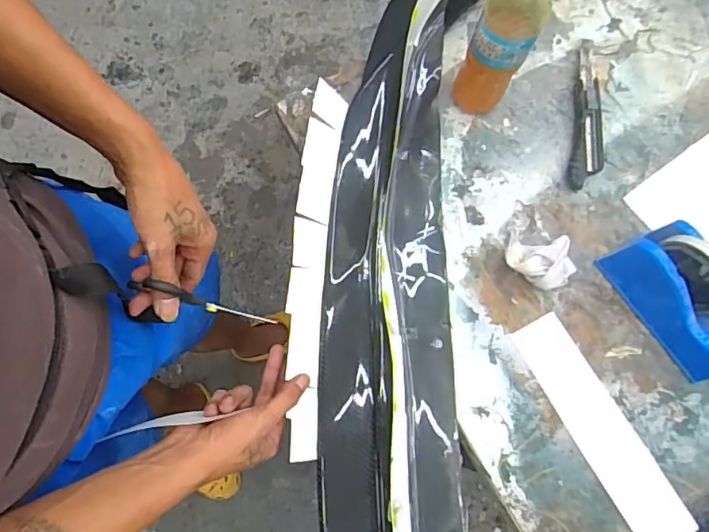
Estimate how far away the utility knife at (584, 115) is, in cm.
65.0
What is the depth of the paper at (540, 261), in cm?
59.9
